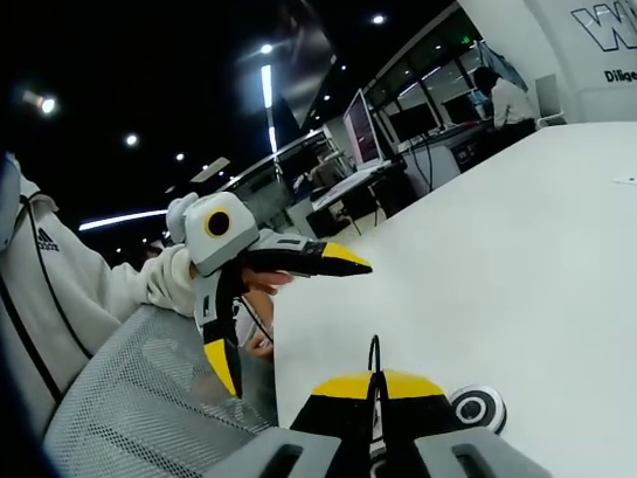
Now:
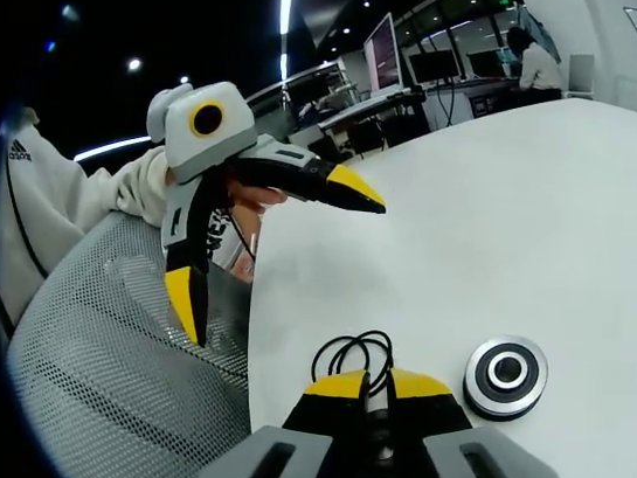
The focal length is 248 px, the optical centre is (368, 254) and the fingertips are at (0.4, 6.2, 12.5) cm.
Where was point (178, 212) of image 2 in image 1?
[206, 298]
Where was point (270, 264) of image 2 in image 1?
[287, 338]
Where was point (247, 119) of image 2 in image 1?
[249, 220]
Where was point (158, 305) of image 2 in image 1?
[193, 385]
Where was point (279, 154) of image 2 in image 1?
[280, 243]
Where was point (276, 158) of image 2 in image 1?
[278, 246]
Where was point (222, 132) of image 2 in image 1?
[231, 232]
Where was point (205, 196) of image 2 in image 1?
[226, 285]
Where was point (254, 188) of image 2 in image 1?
[265, 273]
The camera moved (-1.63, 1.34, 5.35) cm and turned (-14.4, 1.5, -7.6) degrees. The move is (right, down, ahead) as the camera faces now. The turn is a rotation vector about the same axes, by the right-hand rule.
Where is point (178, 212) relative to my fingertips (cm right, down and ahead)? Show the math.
Match in image 1: (206, 298)
Lens distortion: too large to triangulate
Depth ≈ 13.9 cm
Right of the camera ≈ -13.8 cm
Down from the camera ≈ -3.1 cm
From the fingertips = (right, down, depth) - fingertips = (-13.8, -3.1, 13.9) - (0.4, 6.2, 12.5) = (-14.2, -9.3, 1.4) cm
Between the fingers? no
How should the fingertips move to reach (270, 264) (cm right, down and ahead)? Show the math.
Match in image 1: (287, 338)
Lens distortion: small
Without the rotation = (287, 338) rotated by (14.4, -1.5, 7.6) degrees = (278, 262)
Shift in x = 278 - 270 = 8 px, too small to triangulate
Depth ≈ 29.4 cm
Right of the camera ≈ -12.3 cm
Down from the camera ≈ 1.3 cm
From the fingertips = (right, down, depth) - fingertips = (-12.3, 1.3, 29.4) - (0.4, 6.2, 12.5) = (-12.7, -4.9, 16.9) cm
Between the fingers? no
